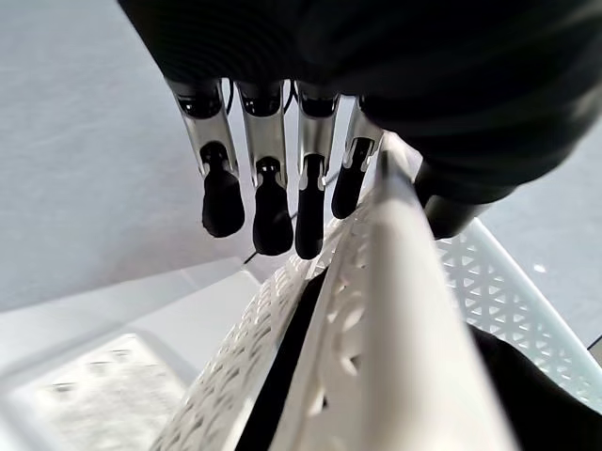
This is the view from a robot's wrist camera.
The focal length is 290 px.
Any idea how far the spot at column 295, row 424 is from the spot at column 493, row 192?
A) 2.8 inches
B) 4.8 inches
Answer: A) 2.8 inches
Give me the depth of the spot at column 493, row 192.
A) 1.3 inches
B) 2.7 inches
Answer: B) 2.7 inches
Between the spot at column 295, row 424 and the spot at column 143, row 182, which is further from where the shot was taken?
A) the spot at column 295, row 424
B) the spot at column 143, row 182
Answer: B) the spot at column 143, row 182
What's the distance from my viewpoint to the spot at column 372, row 318?
A) 2.8 inches
B) 1.3 inches
Answer: A) 2.8 inches
Is the spot at column 537, row 315 in front of the spot at column 332, row 262, as seen from the camera?
A) Yes
B) No
Answer: B) No
